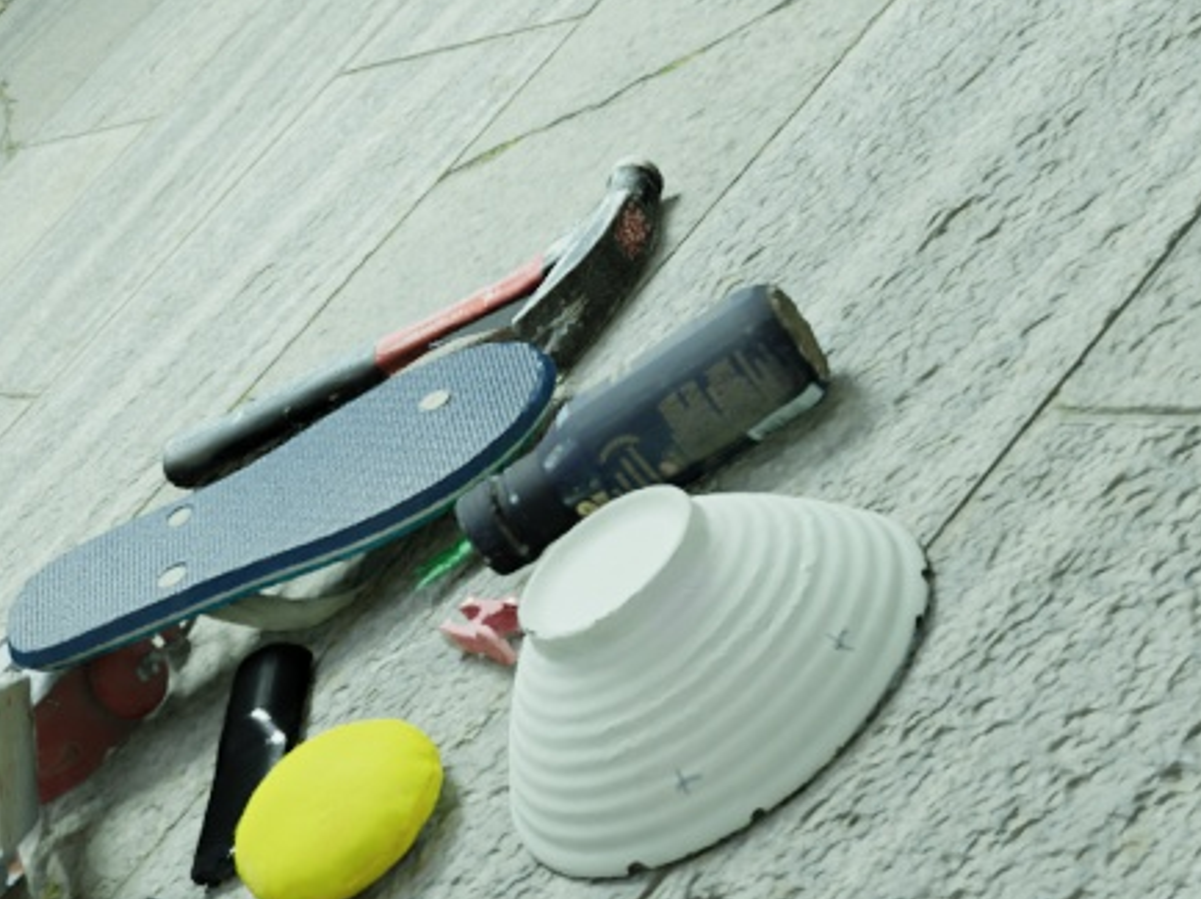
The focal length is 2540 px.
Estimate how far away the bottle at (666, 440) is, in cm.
103.8
